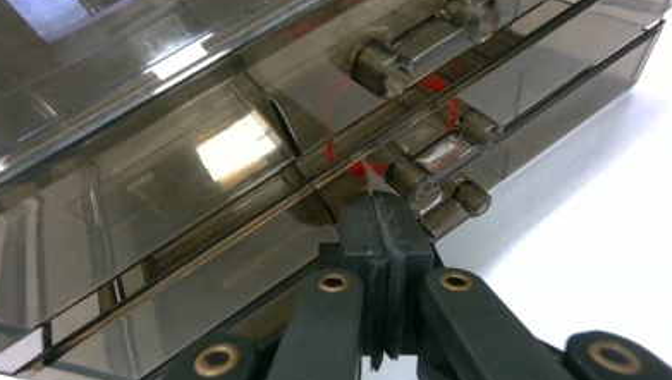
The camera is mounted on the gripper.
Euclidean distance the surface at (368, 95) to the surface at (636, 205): 118 mm
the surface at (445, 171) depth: 99 mm
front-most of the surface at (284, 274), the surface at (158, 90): The surface at (158, 90)
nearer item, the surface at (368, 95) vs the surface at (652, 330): The surface at (368, 95)
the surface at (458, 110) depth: 114 mm
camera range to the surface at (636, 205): 137 mm
